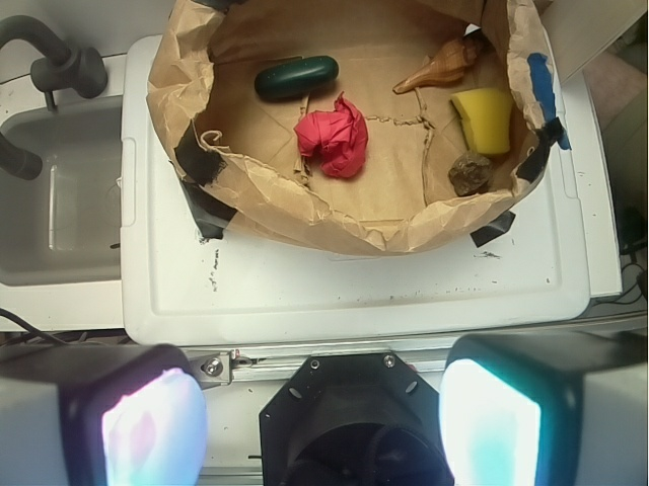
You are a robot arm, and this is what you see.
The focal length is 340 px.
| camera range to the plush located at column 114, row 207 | Not found. |
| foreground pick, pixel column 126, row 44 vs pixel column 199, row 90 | Pixel column 199, row 90. |
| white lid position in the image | column 356, row 294 |
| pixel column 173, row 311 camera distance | 29.5cm. |
